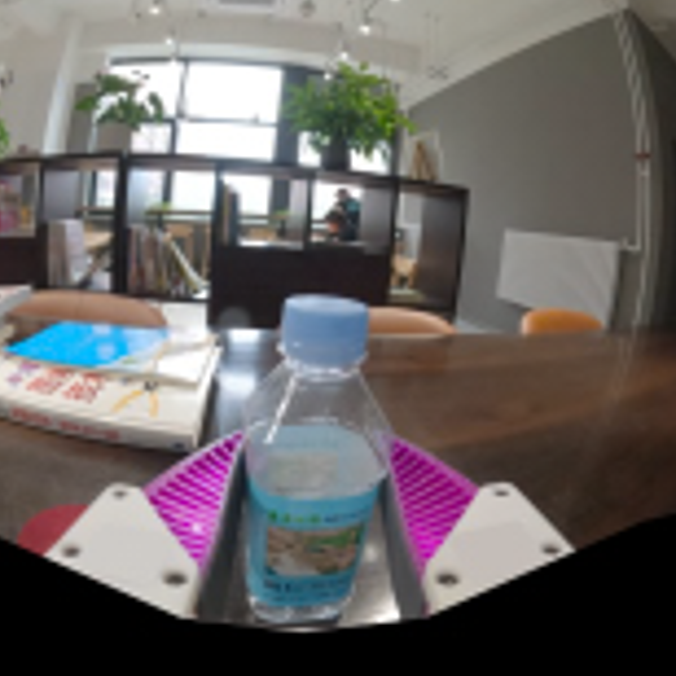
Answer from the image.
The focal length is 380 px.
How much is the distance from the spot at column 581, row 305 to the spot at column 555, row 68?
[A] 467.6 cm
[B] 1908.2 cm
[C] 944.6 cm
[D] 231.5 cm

[D]

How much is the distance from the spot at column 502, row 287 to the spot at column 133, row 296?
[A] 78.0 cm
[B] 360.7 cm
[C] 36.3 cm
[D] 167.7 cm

[B]

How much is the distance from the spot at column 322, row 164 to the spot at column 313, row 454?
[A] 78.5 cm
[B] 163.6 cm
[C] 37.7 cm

[B]

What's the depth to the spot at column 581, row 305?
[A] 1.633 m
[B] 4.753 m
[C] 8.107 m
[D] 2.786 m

[D]

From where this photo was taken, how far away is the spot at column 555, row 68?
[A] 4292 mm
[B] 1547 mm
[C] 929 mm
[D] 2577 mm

[D]

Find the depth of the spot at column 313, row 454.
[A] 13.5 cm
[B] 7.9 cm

[A]

